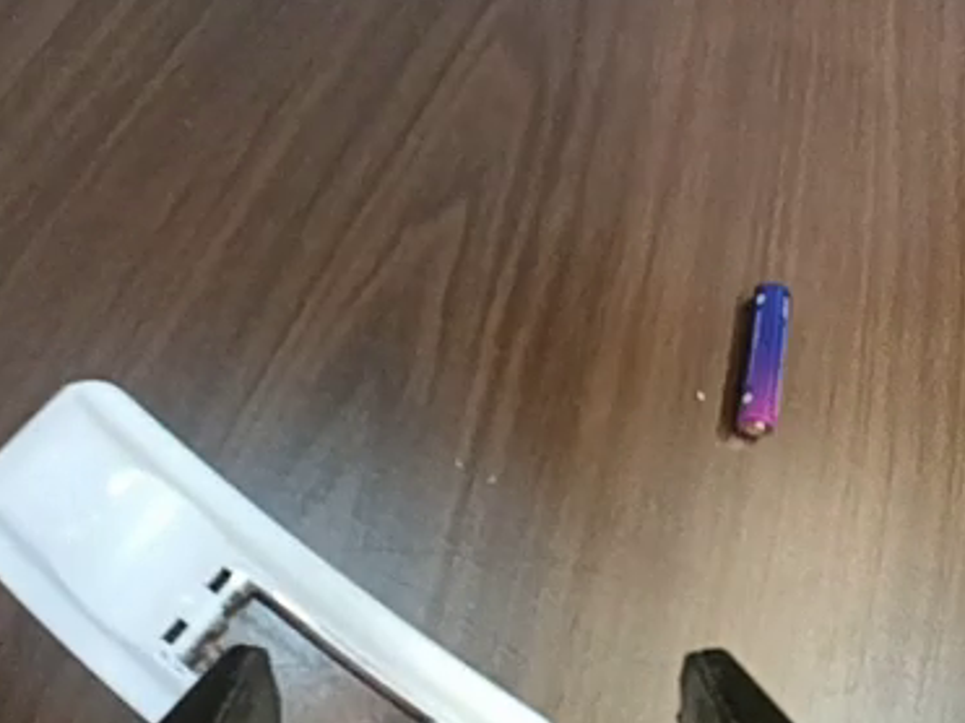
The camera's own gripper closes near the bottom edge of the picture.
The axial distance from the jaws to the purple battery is 14 centimetres.
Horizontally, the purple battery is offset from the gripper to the right.
